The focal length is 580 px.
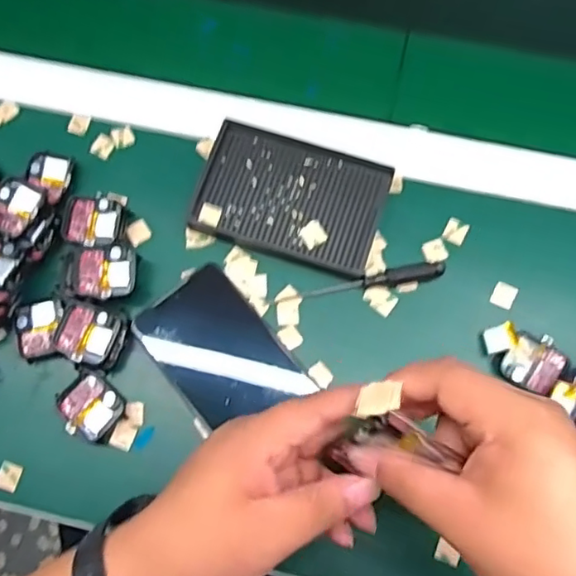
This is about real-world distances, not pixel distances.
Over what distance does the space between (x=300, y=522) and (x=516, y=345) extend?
205mm

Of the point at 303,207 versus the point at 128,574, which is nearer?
the point at 128,574

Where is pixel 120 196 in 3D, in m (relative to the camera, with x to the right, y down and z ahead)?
(-0.130, -0.071, 0.448)

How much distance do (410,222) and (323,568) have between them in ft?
0.898

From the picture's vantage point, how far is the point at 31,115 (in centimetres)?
47.8

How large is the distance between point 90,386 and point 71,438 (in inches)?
1.45

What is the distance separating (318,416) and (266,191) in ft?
0.642

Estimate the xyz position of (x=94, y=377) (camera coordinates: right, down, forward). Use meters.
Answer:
(-0.135, 0.063, 0.403)

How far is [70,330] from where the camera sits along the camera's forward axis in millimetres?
405

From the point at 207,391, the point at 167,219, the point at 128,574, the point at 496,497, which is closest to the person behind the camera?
the point at 496,497

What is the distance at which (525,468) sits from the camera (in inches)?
9.41

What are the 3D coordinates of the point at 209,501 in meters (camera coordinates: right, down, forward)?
(-0.038, 0.105, 0.282)

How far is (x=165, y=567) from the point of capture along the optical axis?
27.8 cm

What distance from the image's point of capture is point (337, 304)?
0.425 meters

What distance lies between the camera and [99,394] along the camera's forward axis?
0.404 meters

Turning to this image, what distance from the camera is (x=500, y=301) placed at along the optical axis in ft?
1.391

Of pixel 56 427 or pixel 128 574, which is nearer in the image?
pixel 128 574

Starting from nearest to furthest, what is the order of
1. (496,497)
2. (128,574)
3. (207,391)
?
(496,497), (128,574), (207,391)

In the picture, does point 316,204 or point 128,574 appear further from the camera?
point 316,204

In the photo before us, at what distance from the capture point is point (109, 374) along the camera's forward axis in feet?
1.348

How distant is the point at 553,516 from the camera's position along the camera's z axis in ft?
0.762

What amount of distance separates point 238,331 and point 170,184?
133mm

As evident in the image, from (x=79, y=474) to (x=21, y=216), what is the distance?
7.48 inches
